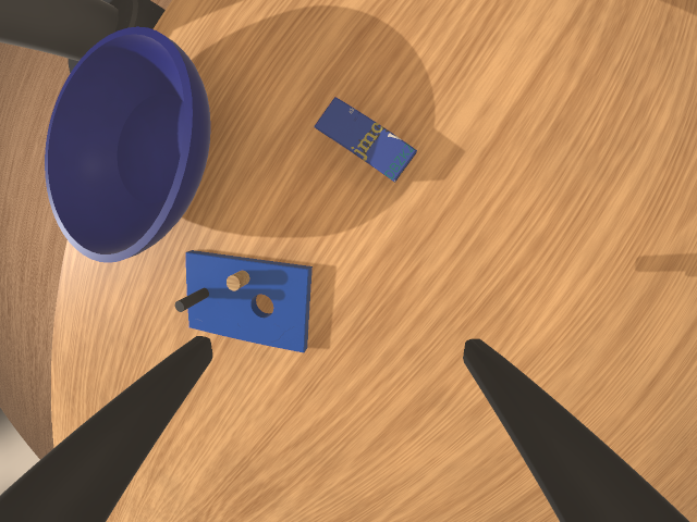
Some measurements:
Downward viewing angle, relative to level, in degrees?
75°
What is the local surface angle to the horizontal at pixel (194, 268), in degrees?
0°
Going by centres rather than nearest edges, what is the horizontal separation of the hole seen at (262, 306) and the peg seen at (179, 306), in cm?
4.2cm
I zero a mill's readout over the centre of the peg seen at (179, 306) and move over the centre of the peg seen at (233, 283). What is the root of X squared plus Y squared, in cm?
3.2cm
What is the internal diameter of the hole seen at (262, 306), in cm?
1.5cm
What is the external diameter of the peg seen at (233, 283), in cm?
0.9cm
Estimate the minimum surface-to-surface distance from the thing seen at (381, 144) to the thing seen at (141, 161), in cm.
5.5cm
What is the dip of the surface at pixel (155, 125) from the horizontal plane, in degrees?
0°
